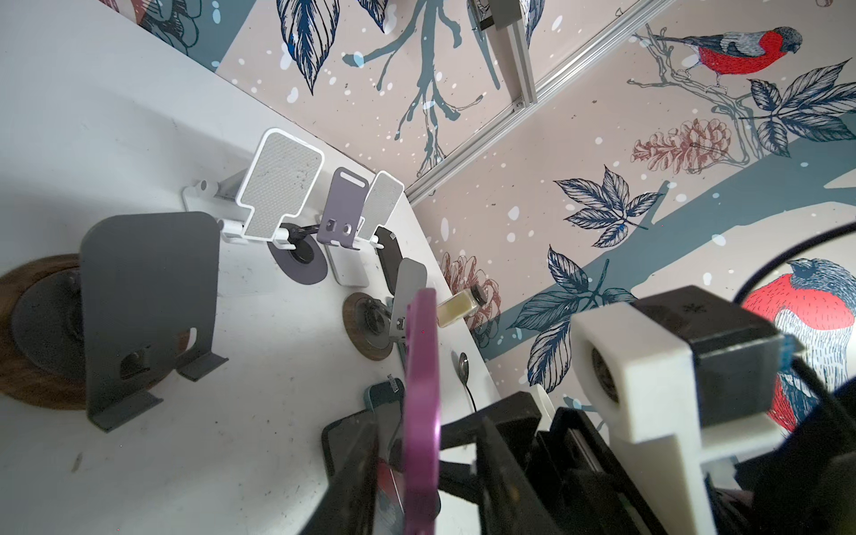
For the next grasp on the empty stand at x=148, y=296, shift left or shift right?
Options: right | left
left
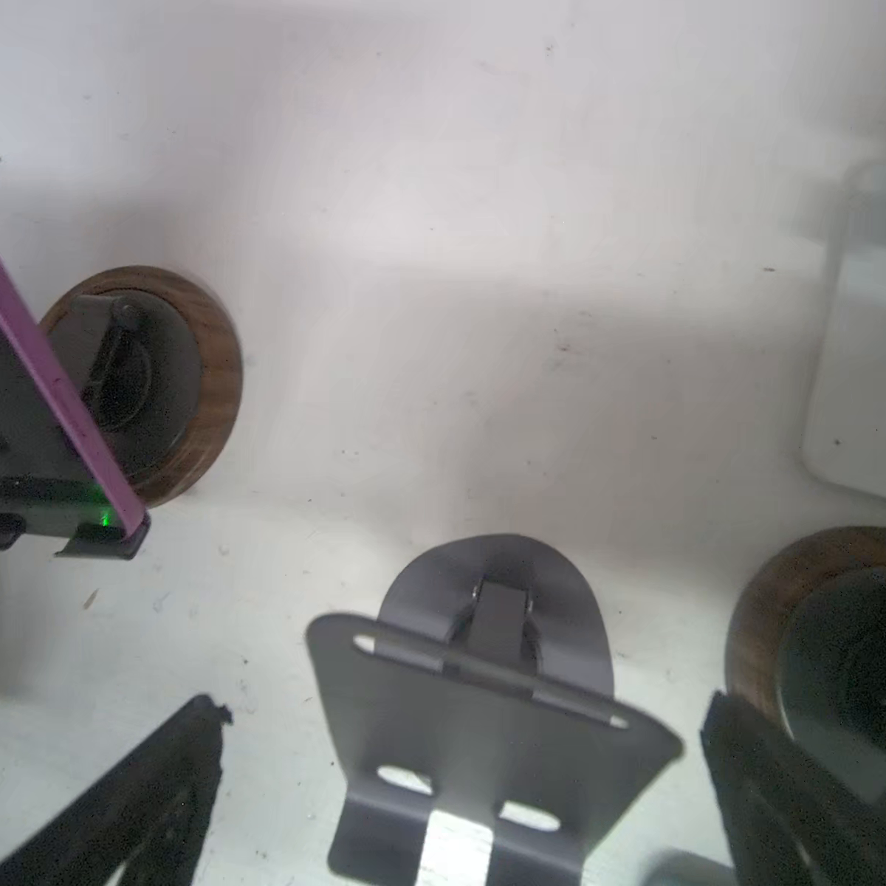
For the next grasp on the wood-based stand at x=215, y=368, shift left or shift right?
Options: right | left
left
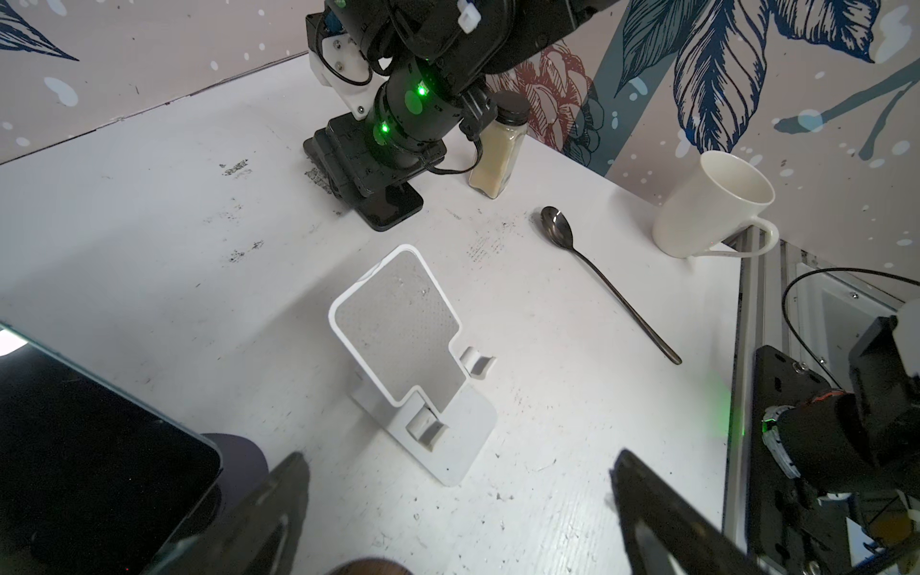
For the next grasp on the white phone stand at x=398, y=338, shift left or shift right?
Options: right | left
left
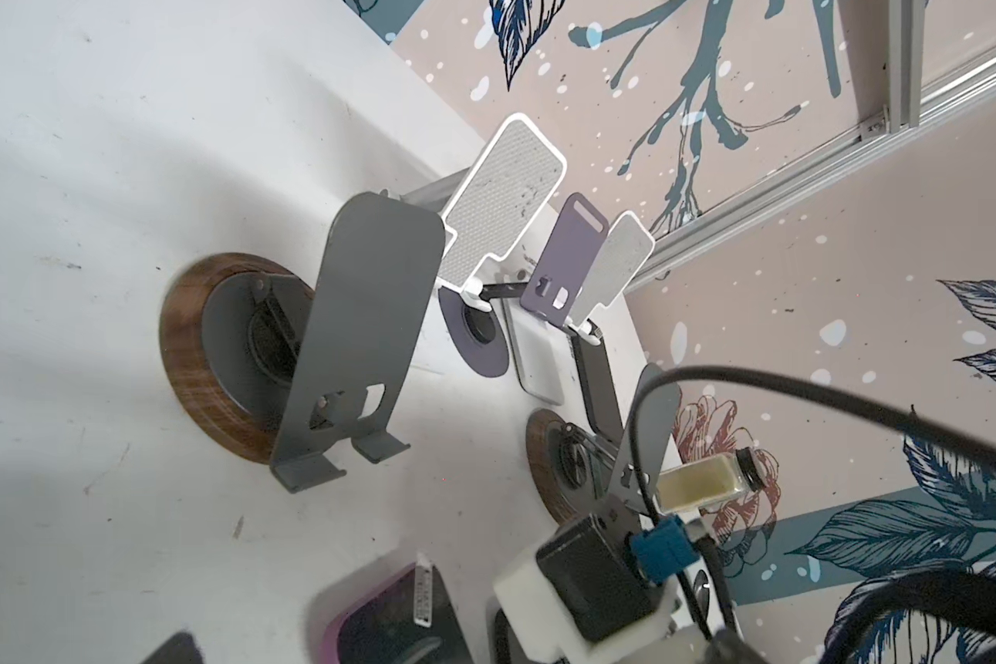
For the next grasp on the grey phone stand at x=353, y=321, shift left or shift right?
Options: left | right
left
